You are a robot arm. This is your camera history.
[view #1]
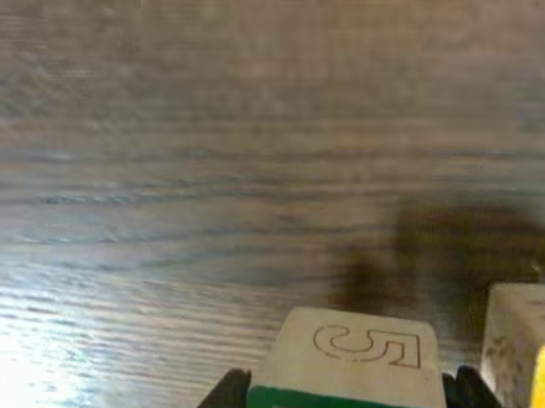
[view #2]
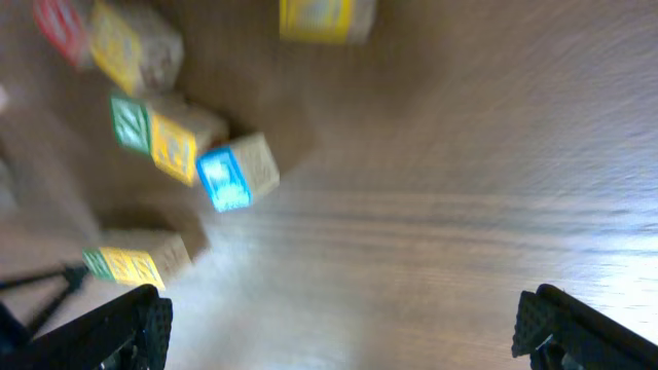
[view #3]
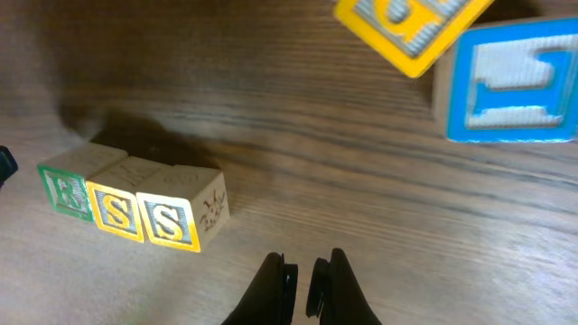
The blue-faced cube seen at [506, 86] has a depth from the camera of 7.5 cm.
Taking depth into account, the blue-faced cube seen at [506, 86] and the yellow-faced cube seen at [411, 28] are 2.9 cm apart.
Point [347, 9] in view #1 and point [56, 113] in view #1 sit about 6.9 cm from each other.
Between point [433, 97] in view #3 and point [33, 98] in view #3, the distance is 21.4 cm.
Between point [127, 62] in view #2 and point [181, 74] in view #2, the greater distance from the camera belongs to point [181, 74] in view #2.
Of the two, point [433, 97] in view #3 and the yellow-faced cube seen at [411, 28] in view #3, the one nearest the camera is the yellow-faced cube seen at [411, 28] in view #3.
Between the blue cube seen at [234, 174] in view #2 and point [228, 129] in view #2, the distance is 3.9 cm.
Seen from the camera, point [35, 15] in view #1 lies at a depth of 11.0 cm.
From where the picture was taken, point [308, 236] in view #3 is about 15.5 cm away.
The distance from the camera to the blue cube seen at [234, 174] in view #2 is 17.8 cm.
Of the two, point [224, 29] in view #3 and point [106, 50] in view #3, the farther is point [106, 50] in view #3.
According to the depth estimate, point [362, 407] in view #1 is 6.9 cm from the camera.
